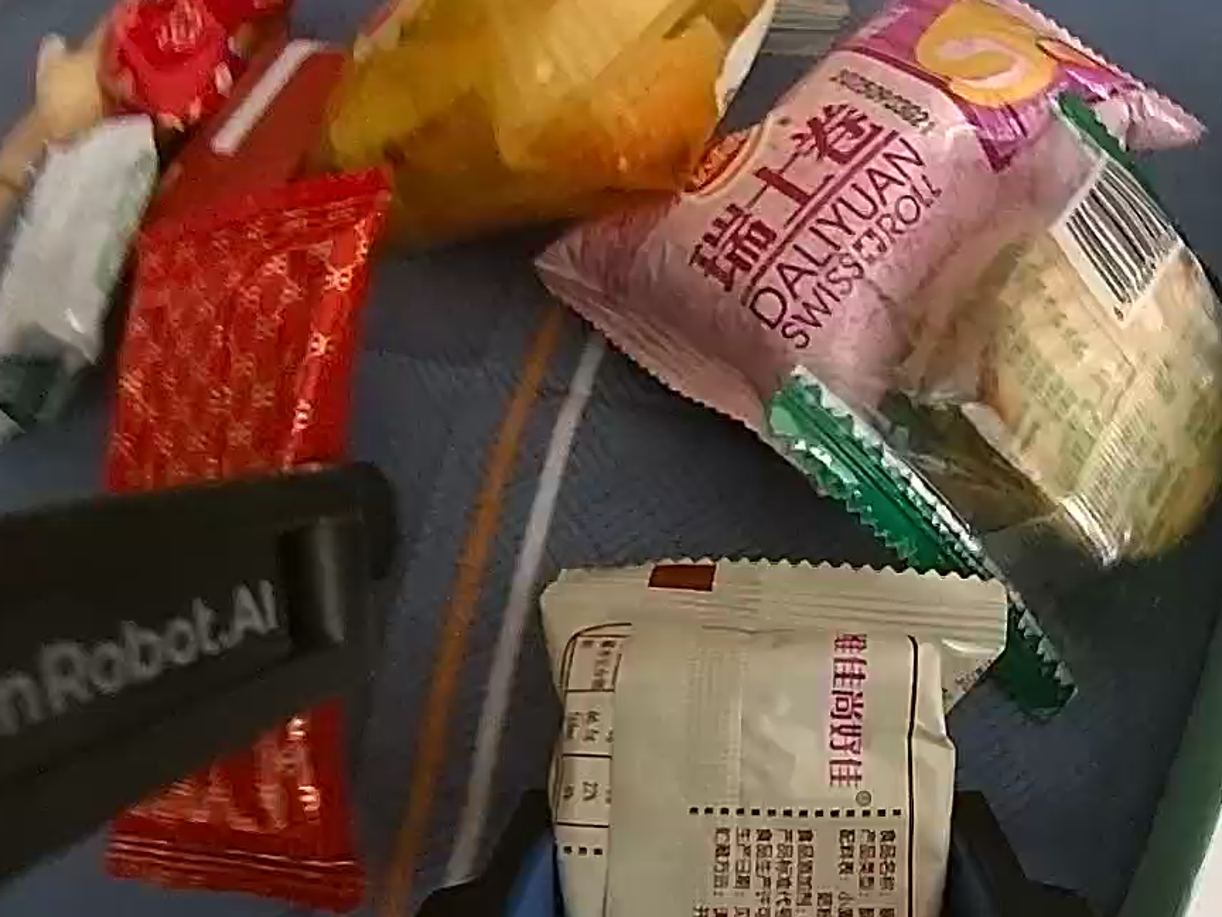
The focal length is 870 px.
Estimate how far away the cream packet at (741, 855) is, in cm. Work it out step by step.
Actual size ≈ 4.8 cm
Edges: (557, 848), (944, 864)
Size in the image = √((944 − 557)² + (864 − 848)²) = 387 px
Distance from the camera = focal length × actual size / size in the image = 870 × 4.8 / 387 = 10.8 cm
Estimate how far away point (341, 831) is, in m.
0.121
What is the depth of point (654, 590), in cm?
12.2
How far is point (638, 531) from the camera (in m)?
0.139
